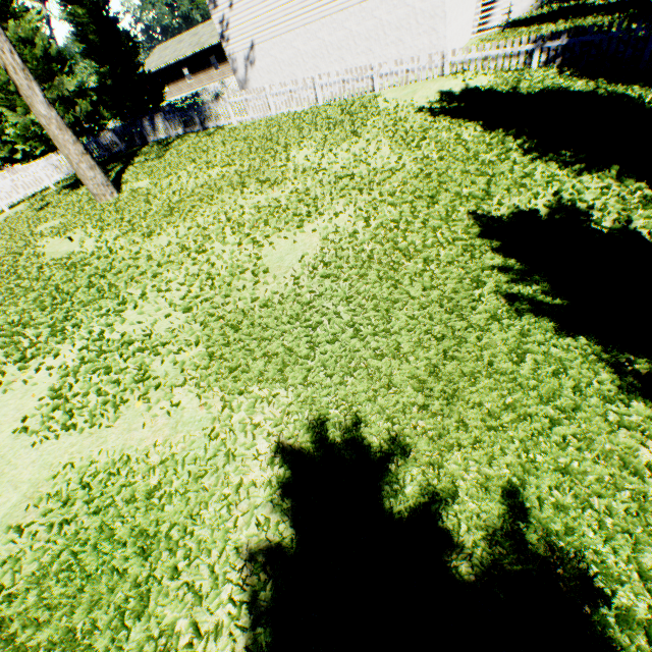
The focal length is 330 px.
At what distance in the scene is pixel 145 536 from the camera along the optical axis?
9.58 feet

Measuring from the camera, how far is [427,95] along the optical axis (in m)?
10.7

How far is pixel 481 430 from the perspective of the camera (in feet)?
9.97

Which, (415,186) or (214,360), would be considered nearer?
(214,360)

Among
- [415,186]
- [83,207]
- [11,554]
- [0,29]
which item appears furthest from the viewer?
[83,207]

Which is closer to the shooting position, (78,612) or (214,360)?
(78,612)

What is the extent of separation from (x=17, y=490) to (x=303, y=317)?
3.68m

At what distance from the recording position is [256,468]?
321 cm

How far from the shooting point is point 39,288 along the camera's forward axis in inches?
274

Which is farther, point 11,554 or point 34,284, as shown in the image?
point 34,284

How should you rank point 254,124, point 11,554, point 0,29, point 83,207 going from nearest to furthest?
point 11,554 → point 0,29 → point 83,207 → point 254,124

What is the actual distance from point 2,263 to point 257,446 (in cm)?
1111

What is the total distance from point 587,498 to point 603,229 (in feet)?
13.3

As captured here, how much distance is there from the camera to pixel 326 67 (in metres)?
14.5

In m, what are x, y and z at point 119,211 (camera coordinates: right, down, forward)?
(-6.35, -3.53, 10.04)

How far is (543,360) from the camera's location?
3428mm

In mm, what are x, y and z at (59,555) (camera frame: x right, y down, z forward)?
(-2429, 2095, 2973)

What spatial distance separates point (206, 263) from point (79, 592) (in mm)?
4811

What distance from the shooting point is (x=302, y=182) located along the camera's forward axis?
25.7ft

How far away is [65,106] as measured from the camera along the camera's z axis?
82.9ft

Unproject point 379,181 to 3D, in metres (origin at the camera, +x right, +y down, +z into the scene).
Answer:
(1.14, -3.06, 6.93)

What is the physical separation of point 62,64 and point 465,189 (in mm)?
35118

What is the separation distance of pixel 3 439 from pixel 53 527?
1760mm
